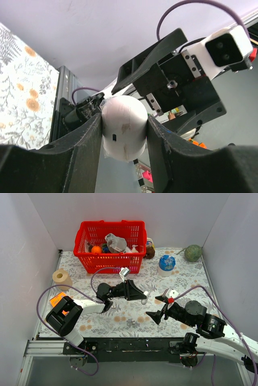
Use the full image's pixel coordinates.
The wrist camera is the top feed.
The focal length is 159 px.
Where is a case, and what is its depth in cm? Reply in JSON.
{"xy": [123, 133], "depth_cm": 12.5}
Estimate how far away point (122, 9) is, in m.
0.562
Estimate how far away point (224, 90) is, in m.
2.332
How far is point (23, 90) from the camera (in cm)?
40.9
